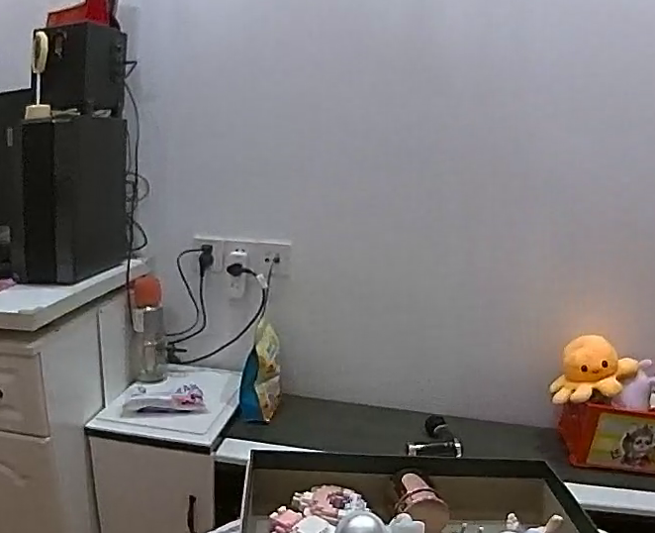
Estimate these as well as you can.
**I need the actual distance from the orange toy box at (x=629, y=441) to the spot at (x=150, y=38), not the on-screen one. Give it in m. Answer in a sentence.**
Between the orange toy box at (x=629, y=441) and the spot at (x=150, y=38), the distance is 1.53 m.

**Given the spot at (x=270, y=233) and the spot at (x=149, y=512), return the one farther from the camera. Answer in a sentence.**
For the spot at (x=270, y=233) versus the spot at (x=149, y=512), the deeper object is the spot at (x=270, y=233).

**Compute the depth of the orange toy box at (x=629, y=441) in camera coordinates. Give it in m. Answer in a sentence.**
The distance from the camera to the orange toy box at (x=629, y=441) is 1.25 m.

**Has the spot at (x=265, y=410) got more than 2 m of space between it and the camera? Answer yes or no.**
No

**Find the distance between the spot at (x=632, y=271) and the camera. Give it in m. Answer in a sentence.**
The picture puts the spot at (x=632, y=271) at a depth of 1.40 m.

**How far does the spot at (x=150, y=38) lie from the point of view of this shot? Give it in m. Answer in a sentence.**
The spot at (x=150, y=38) sits 1.47 m from the camera.

